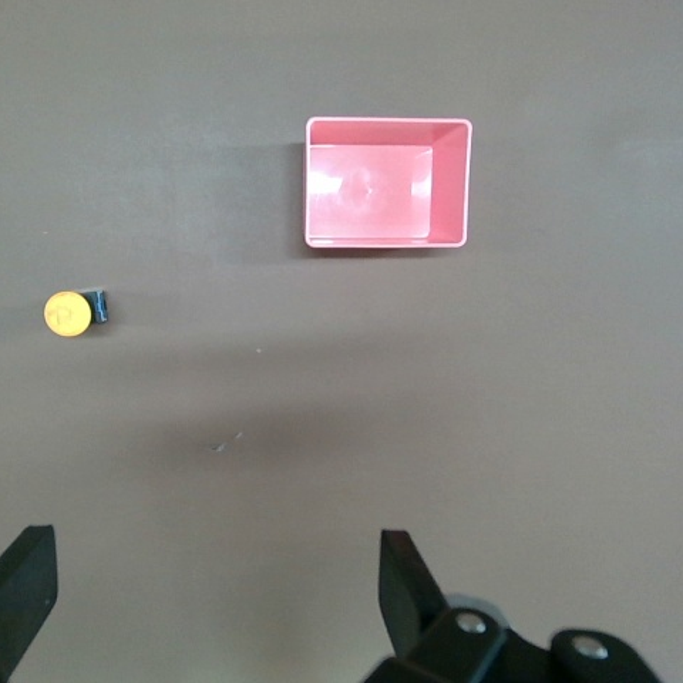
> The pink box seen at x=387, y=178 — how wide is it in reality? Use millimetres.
~149 mm
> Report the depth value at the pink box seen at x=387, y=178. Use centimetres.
~54.4 cm
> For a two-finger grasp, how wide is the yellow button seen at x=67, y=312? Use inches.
~1.6 in
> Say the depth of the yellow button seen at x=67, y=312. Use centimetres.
~46.9 cm
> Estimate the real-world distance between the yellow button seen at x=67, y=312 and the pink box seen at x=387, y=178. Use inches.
~13.0 in
